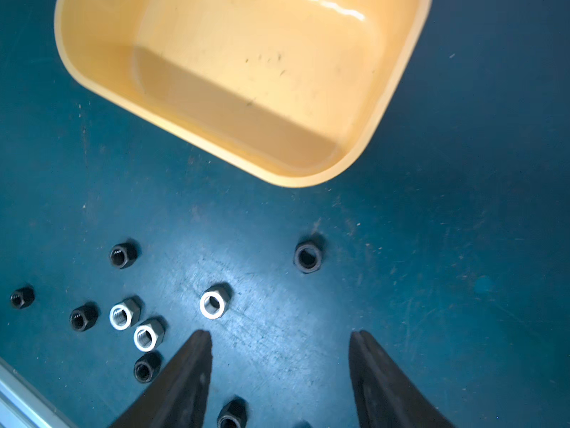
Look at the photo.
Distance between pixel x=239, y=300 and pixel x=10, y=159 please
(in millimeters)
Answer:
299mm.
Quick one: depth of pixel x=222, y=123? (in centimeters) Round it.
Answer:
22cm.
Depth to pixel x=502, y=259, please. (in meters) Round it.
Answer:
0.20m.
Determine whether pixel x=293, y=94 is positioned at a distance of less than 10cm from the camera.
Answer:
Nope.
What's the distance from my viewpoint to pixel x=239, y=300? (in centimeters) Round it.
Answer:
23cm.
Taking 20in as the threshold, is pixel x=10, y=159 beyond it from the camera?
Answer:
Nope.
